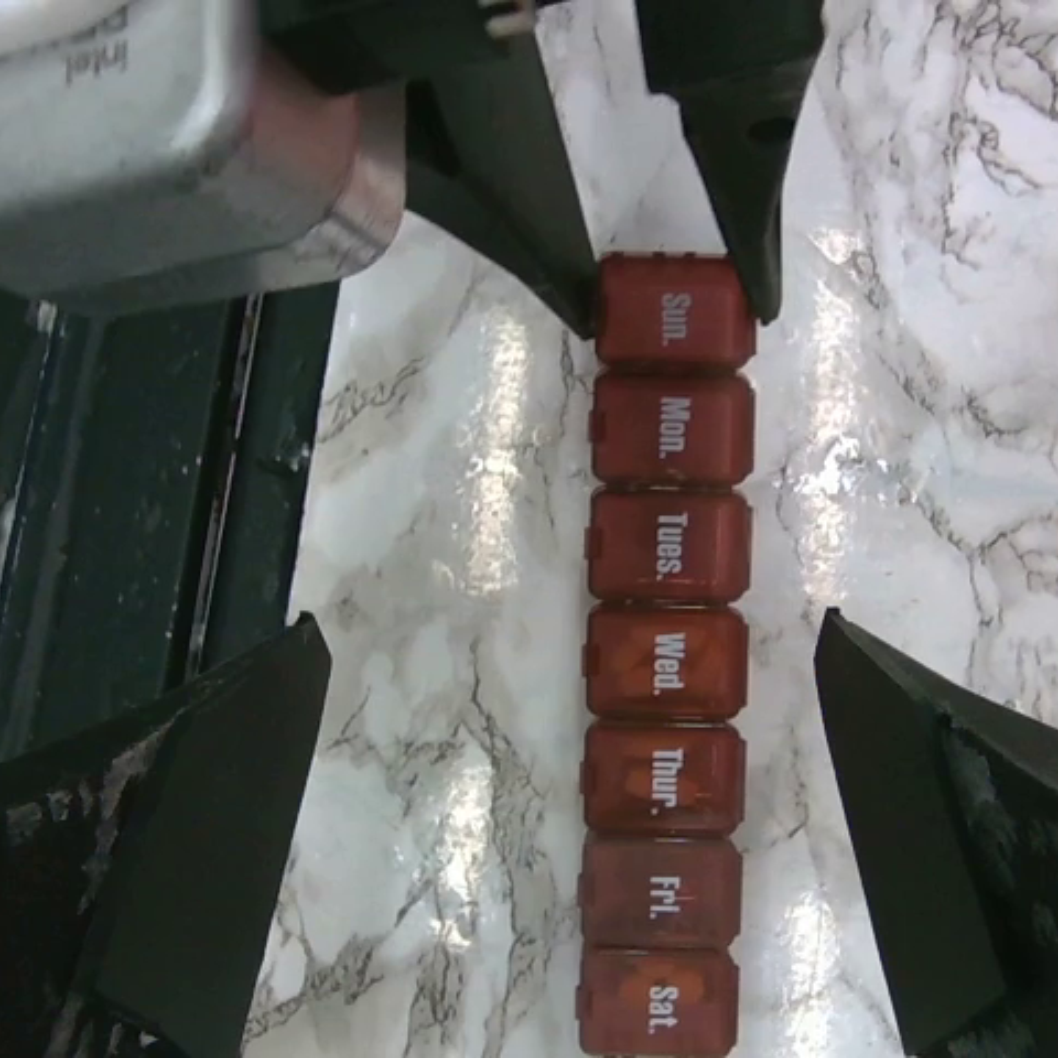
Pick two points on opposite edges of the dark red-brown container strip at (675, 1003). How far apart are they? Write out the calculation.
True span ~ 3.8 cm
Edges: (578, 1003), (737, 1003)
Span in the image = 737 - 578 = 159 px
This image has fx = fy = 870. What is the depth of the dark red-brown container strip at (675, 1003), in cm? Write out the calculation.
Depth = focal length * true span / span in the image = 870 * 3.8 / 159 = 20.8 cm
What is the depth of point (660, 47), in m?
0.10
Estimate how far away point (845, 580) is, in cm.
25.0
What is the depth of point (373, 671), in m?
0.26
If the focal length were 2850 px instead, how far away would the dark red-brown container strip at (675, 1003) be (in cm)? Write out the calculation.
Depth = focal length * true span / span in the image = 2850 * 3.8 / 159 = 68.1 cm
